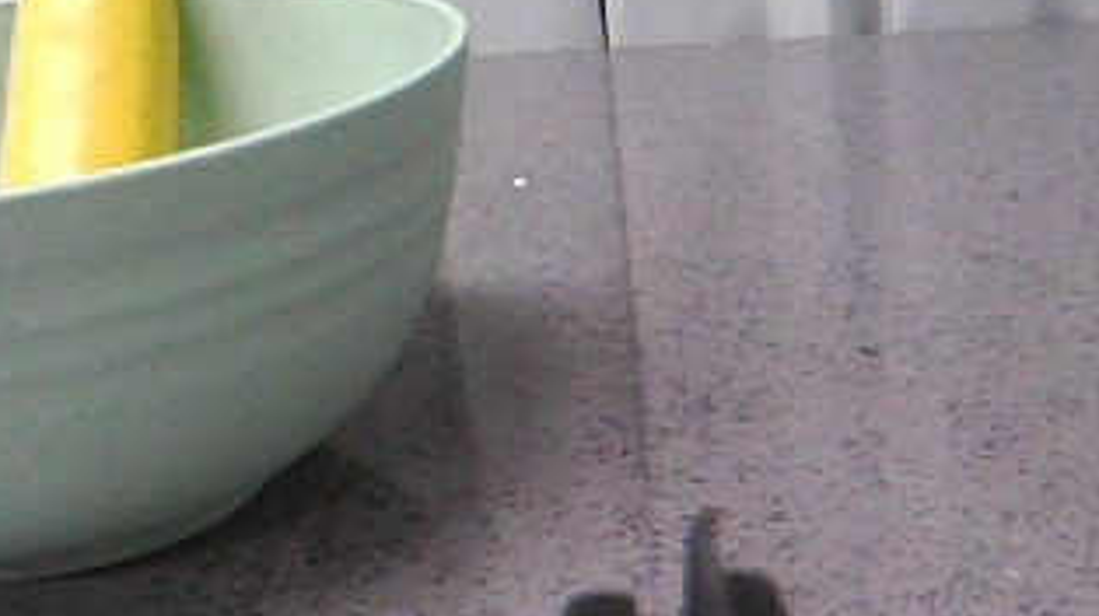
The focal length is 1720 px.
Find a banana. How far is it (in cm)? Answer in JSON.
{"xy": [99, 8], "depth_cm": 42.1}
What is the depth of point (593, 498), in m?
0.372
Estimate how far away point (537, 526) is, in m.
0.362
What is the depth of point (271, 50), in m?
0.458
